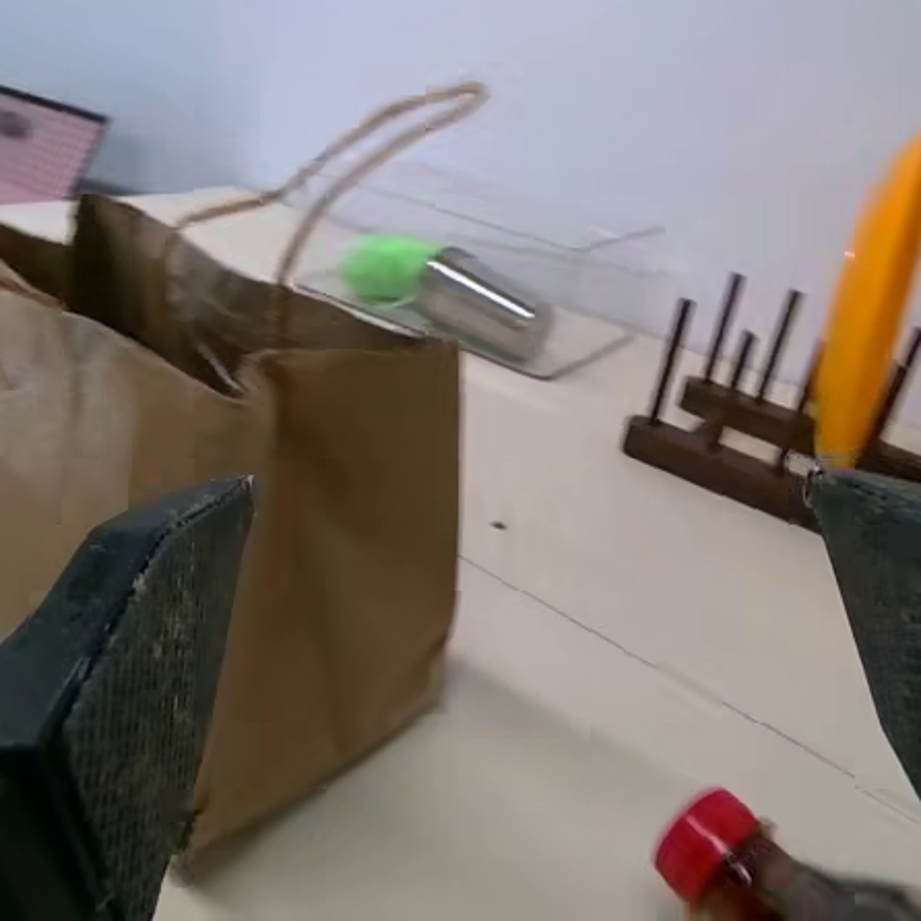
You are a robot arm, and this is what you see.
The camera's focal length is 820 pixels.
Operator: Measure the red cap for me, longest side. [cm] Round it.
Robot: 3 centimeters
